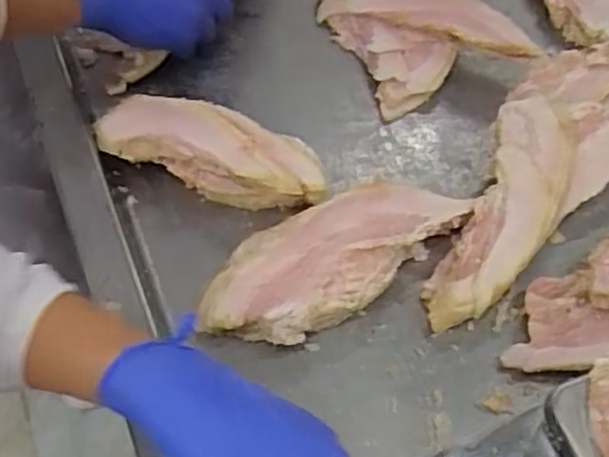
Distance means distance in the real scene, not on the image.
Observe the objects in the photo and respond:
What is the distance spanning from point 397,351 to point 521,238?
11.7cm

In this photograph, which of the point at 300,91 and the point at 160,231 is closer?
the point at 160,231

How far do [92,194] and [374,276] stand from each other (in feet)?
0.680

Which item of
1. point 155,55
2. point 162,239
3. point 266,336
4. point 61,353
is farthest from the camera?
point 155,55

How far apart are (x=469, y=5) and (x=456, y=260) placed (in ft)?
0.829

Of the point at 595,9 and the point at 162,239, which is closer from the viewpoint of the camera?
the point at 162,239

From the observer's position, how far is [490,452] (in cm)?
37.4

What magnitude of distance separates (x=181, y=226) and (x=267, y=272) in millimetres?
92

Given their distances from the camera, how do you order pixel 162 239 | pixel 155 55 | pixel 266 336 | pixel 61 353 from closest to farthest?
pixel 61 353 → pixel 266 336 → pixel 162 239 → pixel 155 55

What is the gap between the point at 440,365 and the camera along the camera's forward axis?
0.478 metres

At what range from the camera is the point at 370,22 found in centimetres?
64.4

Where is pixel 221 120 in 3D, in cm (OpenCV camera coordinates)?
(-6.2, -8.0, 53.8)

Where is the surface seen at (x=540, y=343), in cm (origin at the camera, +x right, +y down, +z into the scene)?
(16.1, 7.9, 46.5)

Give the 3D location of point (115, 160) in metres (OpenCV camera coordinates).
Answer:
(-0.148, -0.052, 0.559)

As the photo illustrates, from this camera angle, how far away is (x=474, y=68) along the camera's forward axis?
63.6 cm

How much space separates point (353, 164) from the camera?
0.583 metres

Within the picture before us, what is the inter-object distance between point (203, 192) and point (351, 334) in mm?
162

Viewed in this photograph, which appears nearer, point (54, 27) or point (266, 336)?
point (266, 336)

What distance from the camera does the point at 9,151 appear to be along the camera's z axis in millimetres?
717

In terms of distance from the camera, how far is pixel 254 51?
2.180 feet

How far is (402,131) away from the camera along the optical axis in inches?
23.57

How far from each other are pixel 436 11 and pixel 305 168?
209 millimetres

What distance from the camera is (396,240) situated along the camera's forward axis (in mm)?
498
